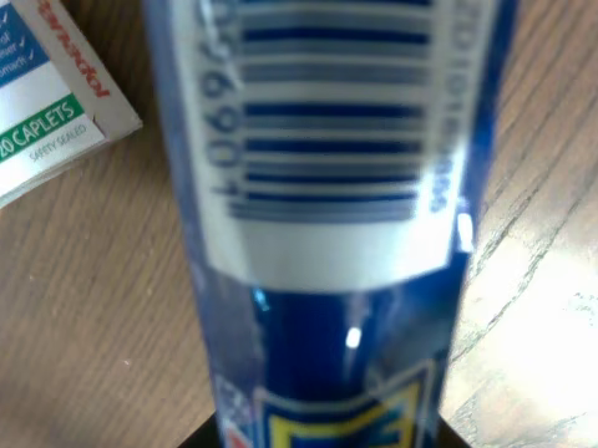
Estimate depth: the spot at (533, 26). Use m. 0.112 m
How far away does the spot at (135, 205) sit from the point where this was shot? Use m. 0.141 m
Please estimate how far the spot at (542, 192) lies from the spot at (135, 205). Use m. 0.136 m
nearer the camera? the spot at (64, 69) or the spot at (498, 225) the spot at (64, 69)
Estimate how far from the lens the spot at (542, 192) is. Use m. 0.126 m
